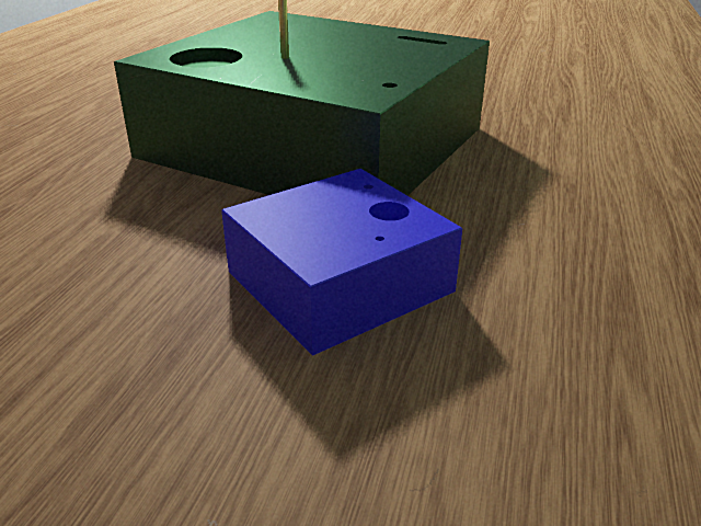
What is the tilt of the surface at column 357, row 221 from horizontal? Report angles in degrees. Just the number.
0
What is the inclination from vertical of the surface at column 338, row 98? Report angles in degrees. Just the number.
90
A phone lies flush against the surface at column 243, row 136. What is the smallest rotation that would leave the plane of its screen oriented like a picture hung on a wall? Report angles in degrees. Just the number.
0
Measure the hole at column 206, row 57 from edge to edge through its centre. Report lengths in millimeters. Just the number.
45
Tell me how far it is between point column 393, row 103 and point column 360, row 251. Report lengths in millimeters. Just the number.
104
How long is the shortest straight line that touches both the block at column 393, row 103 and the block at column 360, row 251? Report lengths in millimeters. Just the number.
6
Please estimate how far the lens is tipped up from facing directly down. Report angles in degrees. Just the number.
57
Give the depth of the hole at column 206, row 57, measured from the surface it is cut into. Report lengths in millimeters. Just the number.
7
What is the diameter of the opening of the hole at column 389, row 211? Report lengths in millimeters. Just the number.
19
